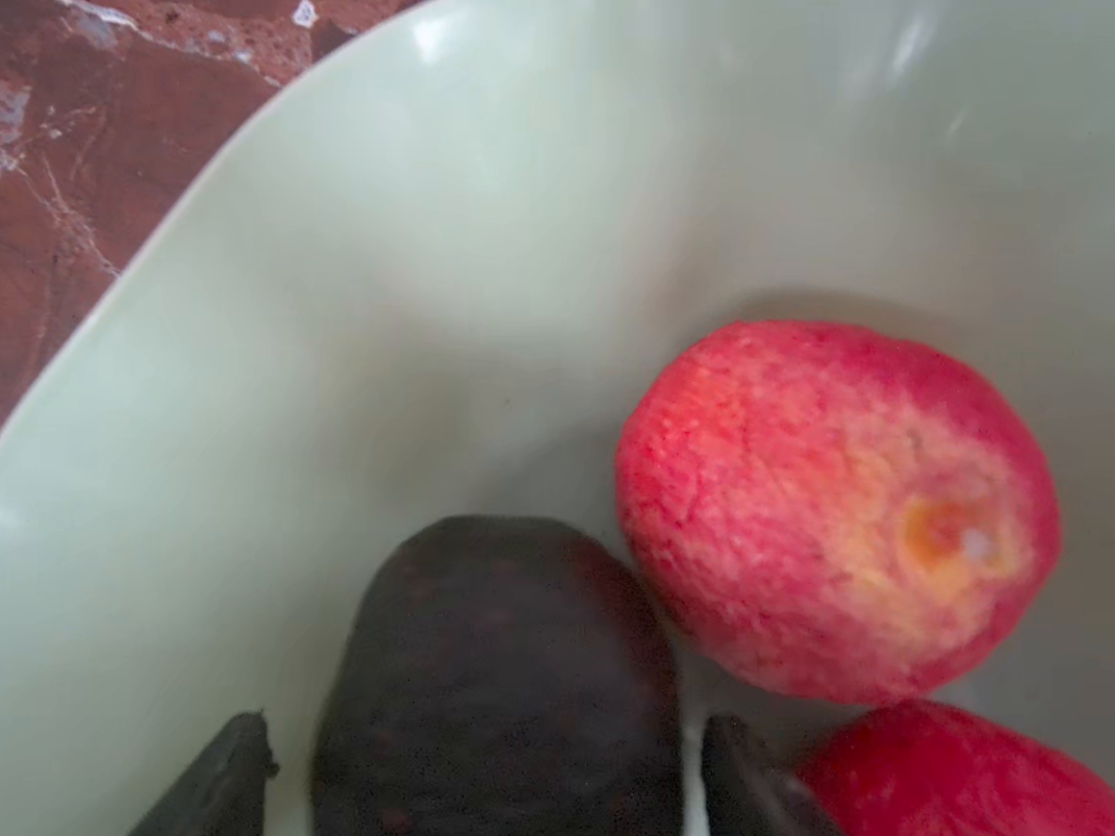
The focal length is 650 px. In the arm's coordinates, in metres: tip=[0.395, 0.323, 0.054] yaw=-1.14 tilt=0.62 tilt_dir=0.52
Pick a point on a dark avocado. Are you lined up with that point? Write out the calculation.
Dark avocado: pixel (495, 760)
Where the gripper would land if it went straight down: (470, 742)
Gap right in the image ~ 0.004 m
Gap up in the image ~ 0.004 m
Image right, in the arm's axes = (cos(yaw), sin(yaw)) = (cos(-1.14), sin(-1.14)) = (0.418, -0.909)
Image up, in the arm's axes = (-sin(yaw), cos(yaw)) = (0.909, 0.418)
Move = gap right * image right + gap up * image up = 0.004 * (0.418, -0.909) + 0.004 * (0.909, 0.418) = (0.005, -0.002) m
Target = tip + move = (0.395, 0.323) + (0.005, -0.002) = (0.400, 0.321) m
Length of the move = sqrt(0.005**2 + (-0.002)**2) = 0.005 m
Lined up (within 0.02 m)? 0.005 < 0.02, so yes
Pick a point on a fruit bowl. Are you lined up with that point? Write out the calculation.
Fruit bowl: pixel (1041, 155)
Where the gripper would land if it went straight down: (470, 742)
Gap right in the image ~ 0.083 m
Gap up in the image ~ 0.077 m
Image right, in the arm's axes = (cos(yaw), sin(yaw)) = (cos(-1.14), sin(-1.14)) = (0.418, -0.909)
Image up, in the arm's axes = (-sin(yaw), cos(yaw)) = (0.909, 0.418)
Move = gap right * image right + gap up * image up = 0.083 * (0.418, -0.909) + 0.077 * (0.909, 0.418) = (0.105, -0.043) m
Target = tip + move = (0.395, 0.323) + (0.105, -0.043) = (0.500, 0.280) m
Length of the move = sqrt(0.105**2 + (-0.043)**2) = 0.113 m
Lined up (within 0.02 m)? 0.113 >= 0.02, so no
